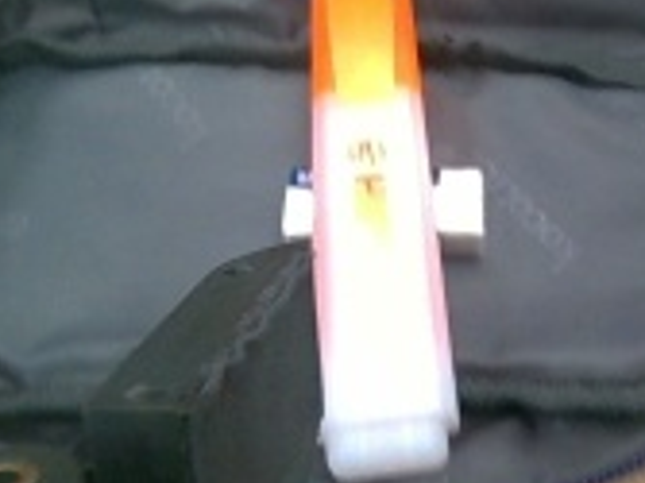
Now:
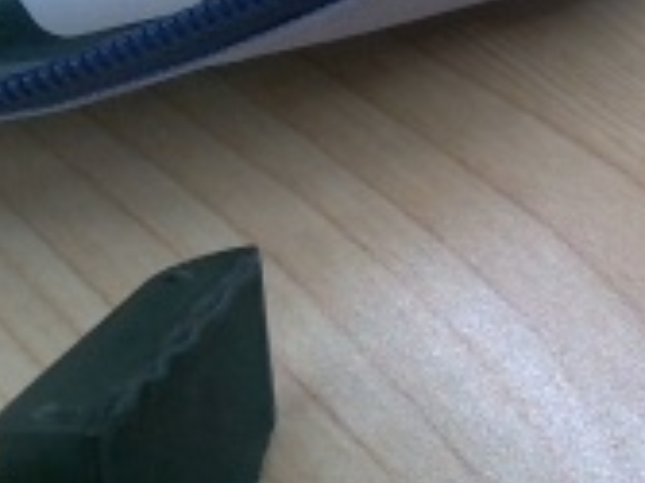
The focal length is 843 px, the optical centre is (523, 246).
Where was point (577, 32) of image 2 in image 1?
out of view
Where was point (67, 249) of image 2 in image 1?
out of view
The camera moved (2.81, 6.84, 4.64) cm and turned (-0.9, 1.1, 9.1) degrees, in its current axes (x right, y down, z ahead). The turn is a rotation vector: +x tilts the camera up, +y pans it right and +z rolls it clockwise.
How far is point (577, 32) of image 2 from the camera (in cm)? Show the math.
Same point in image 1: out of view, so can't triangulate
Depth by eye ~ 13.1 cm
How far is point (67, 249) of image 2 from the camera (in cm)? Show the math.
Same point in image 1: out of view, so can't triangulate
Depth by eye ~ 11.3 cm
